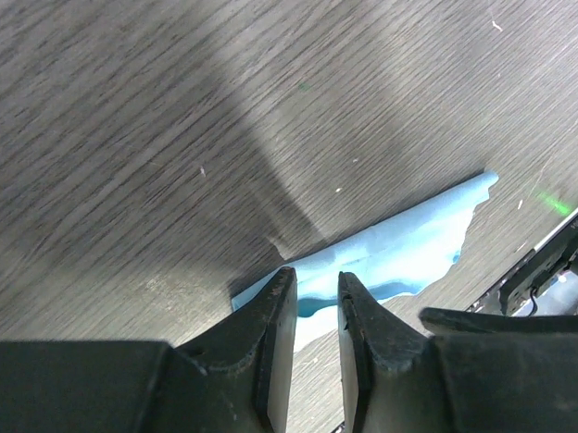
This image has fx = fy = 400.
Measured from the camera, the light blue cloth located at column 398, row 254 is 19cm away.
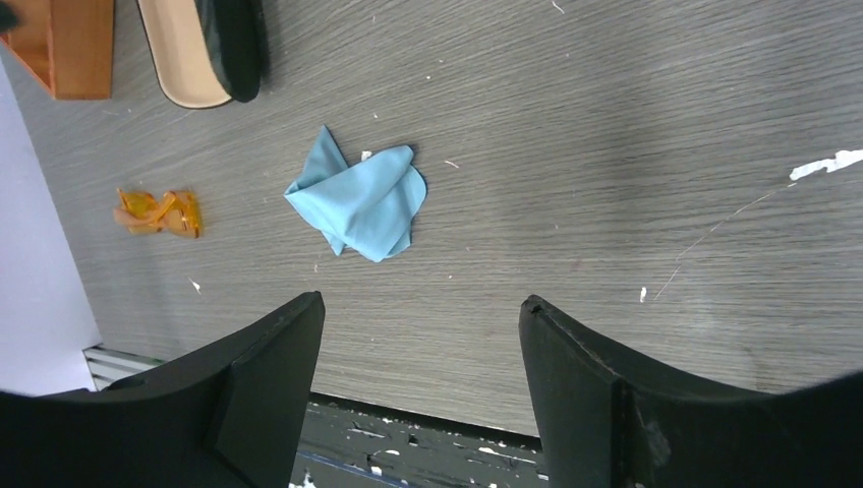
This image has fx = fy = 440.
Measured from the camera, the light blue cloth located at column 357, row 202 is 26cm away.
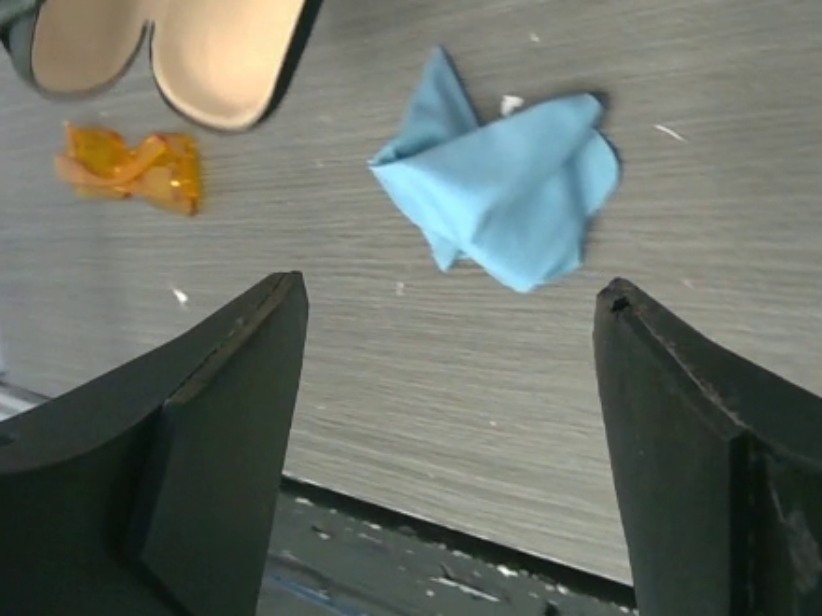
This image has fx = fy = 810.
Measured from the camera, the blue cloth located at column 505, row 185 is 28cm away.
